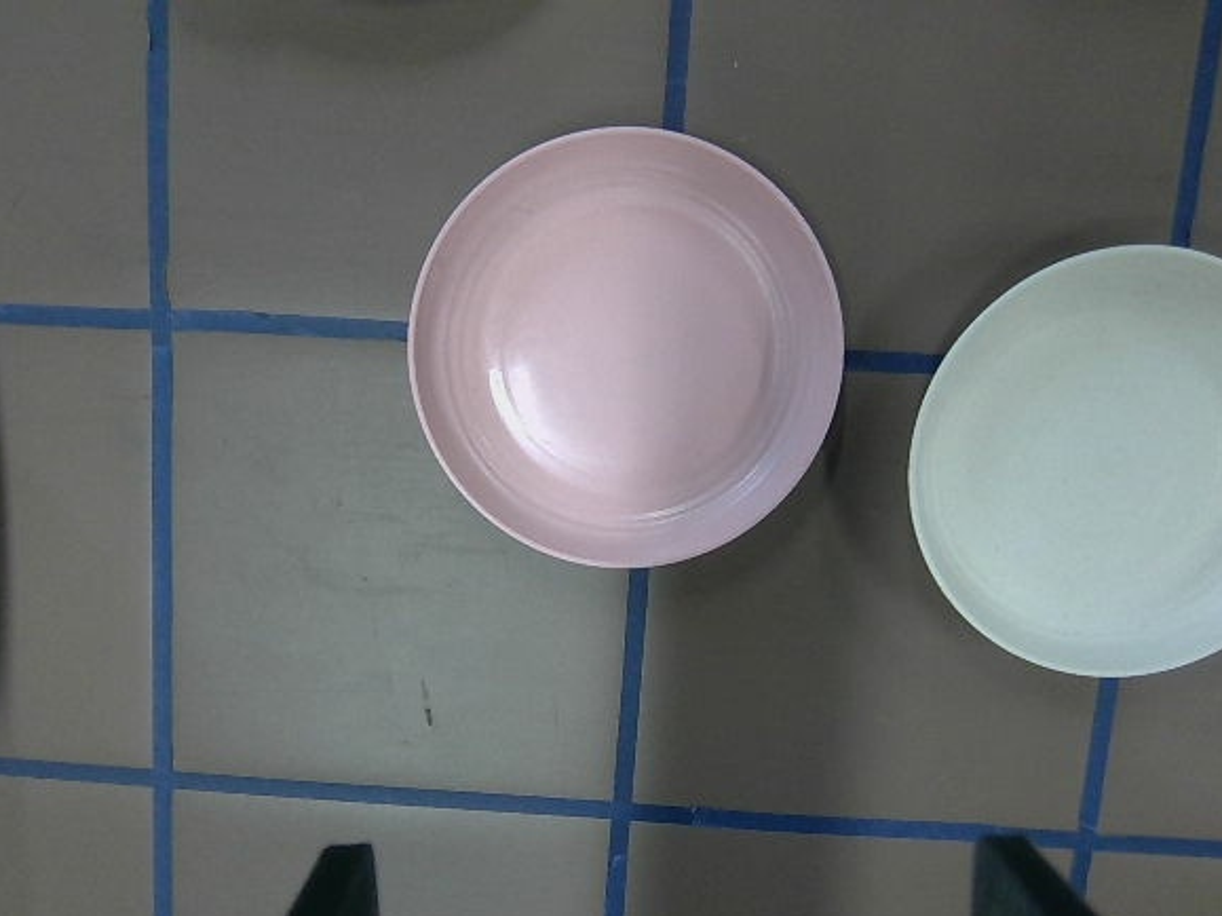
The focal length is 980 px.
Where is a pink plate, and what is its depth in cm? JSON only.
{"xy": [625, 342], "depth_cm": 47.6}
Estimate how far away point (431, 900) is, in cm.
52.6
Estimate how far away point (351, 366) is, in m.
0.483
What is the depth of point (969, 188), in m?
0.461
